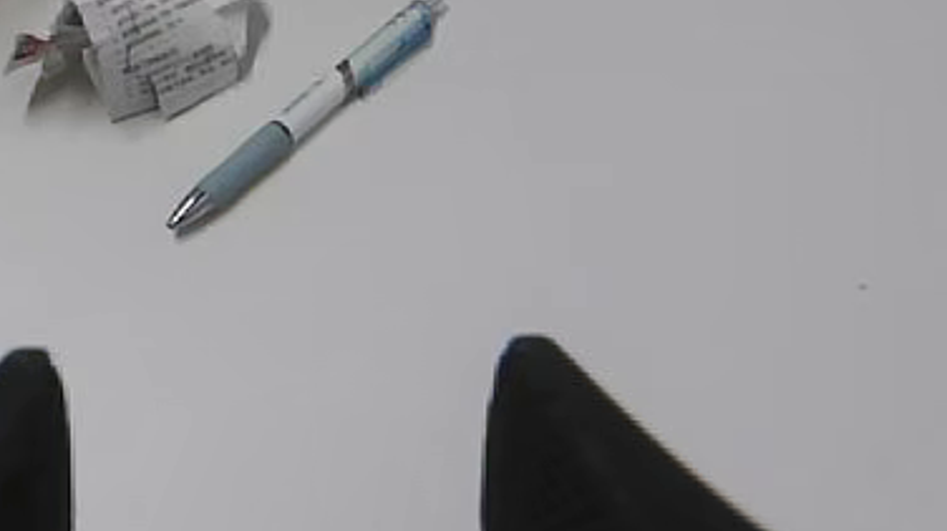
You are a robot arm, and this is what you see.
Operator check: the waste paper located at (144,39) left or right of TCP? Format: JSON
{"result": "left"}
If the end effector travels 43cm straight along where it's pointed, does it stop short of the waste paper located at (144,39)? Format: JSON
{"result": false}
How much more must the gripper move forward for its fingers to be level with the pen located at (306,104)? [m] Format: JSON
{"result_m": 0.299}
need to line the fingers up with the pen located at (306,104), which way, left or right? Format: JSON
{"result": "right"}
